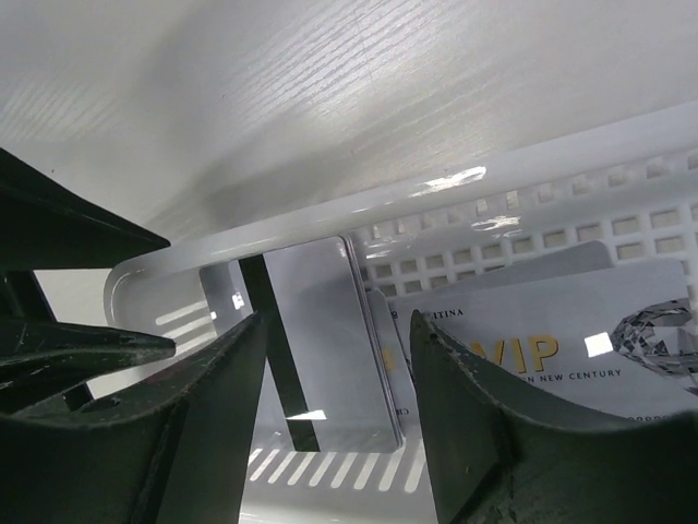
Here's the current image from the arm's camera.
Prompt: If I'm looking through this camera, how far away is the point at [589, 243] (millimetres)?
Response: Somewhere near 126 millimetres.

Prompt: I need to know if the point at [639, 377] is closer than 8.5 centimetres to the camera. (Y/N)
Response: N

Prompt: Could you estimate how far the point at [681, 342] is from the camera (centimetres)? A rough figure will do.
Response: Roughly 12 centimetres.

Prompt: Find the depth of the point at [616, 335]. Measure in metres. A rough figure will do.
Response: The depth is 0.13 metres.

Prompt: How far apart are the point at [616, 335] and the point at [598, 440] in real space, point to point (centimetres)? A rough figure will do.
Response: Close to 10 centimetres.

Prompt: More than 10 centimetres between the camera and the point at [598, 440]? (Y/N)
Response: N

